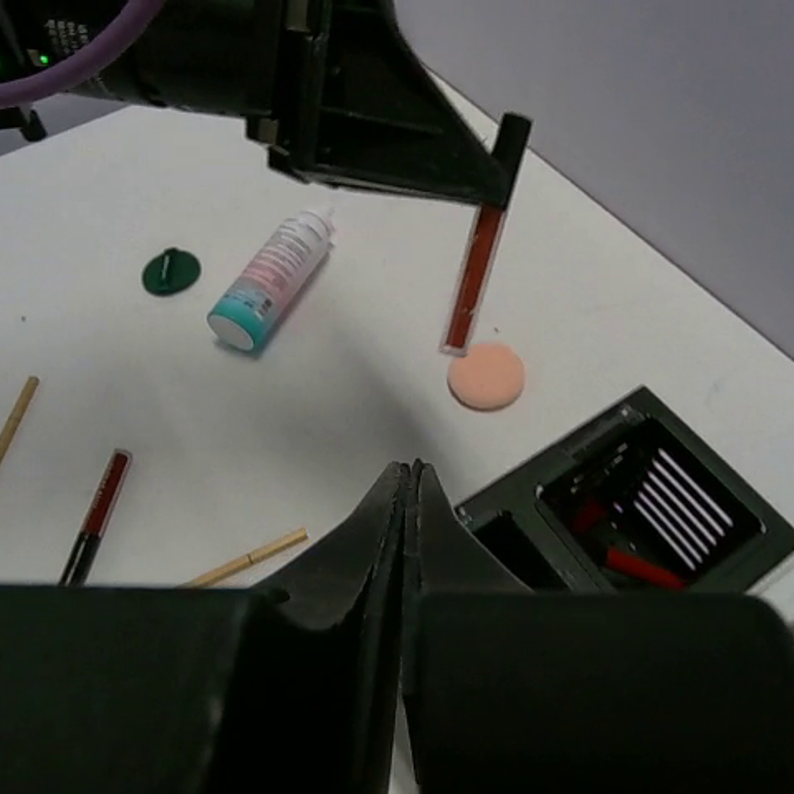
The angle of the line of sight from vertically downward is 34 degrees.
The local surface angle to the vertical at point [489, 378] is 88 degrees.
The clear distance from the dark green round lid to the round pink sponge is 248 mm.
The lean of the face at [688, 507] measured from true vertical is 1 degree.
